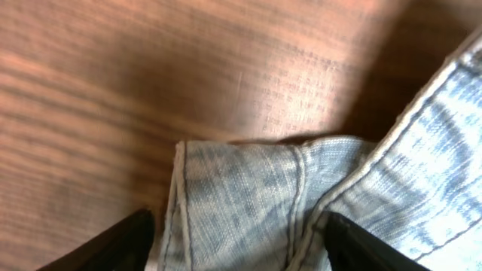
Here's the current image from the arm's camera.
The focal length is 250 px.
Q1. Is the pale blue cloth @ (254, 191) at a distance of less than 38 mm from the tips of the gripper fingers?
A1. Yes

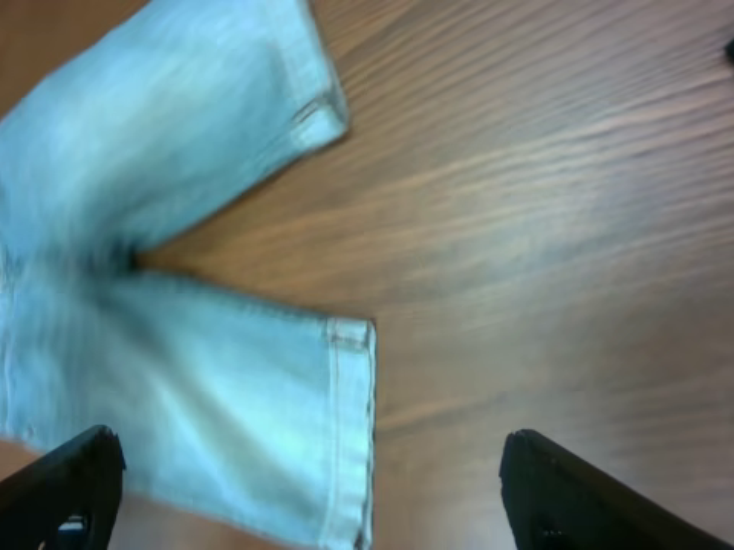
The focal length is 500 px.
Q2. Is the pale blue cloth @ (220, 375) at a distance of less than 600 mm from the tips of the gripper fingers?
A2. Yes

